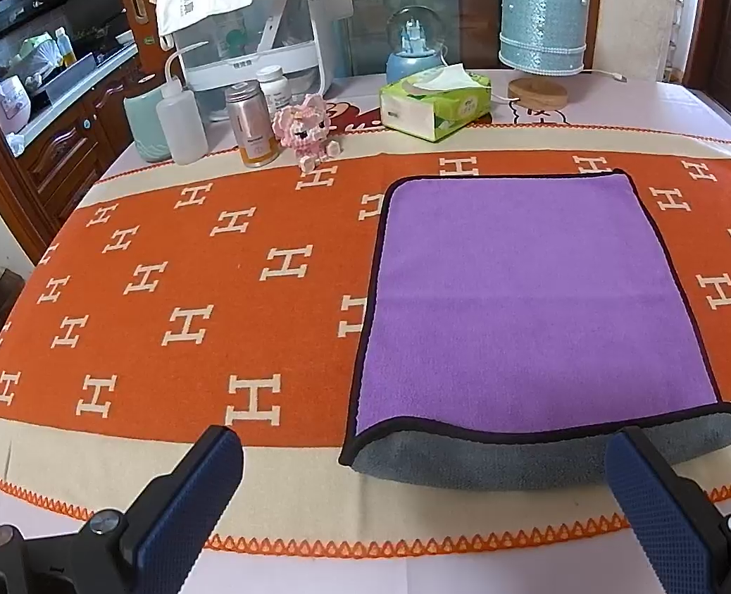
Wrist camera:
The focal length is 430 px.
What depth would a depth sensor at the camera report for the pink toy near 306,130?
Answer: Close to 50.4 cm.
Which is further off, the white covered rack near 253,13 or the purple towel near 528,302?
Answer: The white covered rack is farther.
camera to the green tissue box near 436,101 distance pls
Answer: Looks like 49.8 cm.
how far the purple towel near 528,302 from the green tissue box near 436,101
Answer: Straight line: 29.7 cm.
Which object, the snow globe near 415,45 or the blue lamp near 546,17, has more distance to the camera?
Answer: The snow globe, it's more distant.
